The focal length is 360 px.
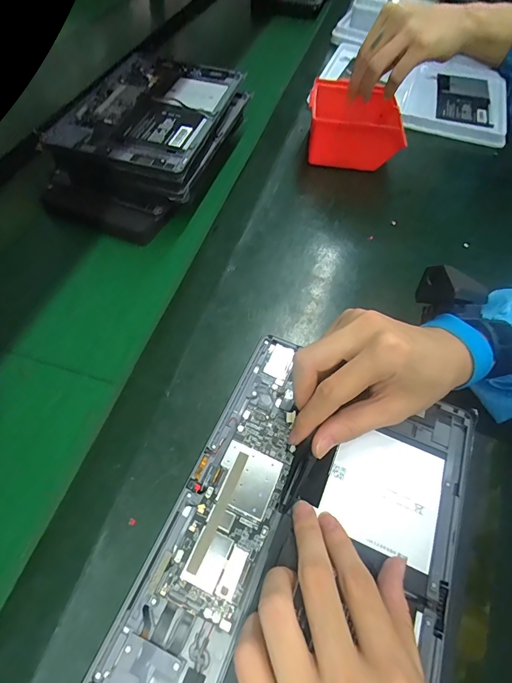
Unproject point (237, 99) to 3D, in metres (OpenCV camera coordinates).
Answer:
(-0.027, -0.367, 0.549)

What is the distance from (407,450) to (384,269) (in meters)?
0.249

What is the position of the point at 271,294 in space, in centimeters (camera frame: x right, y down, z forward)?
(1.7, -5.1, 39.1)

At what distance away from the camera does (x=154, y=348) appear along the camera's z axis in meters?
0.349

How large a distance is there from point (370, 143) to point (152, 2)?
5.296 ft

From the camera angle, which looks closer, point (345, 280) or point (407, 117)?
point (345, 280)

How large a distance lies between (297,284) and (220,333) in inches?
4.19

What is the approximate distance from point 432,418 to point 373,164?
40.4 centimetres

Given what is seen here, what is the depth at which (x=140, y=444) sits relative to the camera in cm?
29.5

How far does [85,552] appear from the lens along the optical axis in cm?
25.4

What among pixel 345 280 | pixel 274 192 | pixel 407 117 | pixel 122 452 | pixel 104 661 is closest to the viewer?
pixel 104 661

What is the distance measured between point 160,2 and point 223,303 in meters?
1.789

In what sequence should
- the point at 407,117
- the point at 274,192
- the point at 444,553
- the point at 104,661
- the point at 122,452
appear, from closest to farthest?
the point at 104,661 → the point at 444,553 → the point at 122,452 → the point at 274,192 → the point at 407,117

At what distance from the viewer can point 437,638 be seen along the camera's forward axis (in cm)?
19.8

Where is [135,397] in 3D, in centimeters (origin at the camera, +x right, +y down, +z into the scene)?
(-10.7, 4.9, 32.2)

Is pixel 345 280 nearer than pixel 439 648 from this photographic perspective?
No

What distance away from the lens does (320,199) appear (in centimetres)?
50.0

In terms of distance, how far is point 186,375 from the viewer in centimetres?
33.2

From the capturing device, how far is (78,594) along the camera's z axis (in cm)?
24.1

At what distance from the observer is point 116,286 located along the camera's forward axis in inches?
16.53

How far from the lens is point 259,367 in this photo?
0.284 metres

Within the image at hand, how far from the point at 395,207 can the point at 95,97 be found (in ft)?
1.468

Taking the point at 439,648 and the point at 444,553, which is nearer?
the point at 439,648
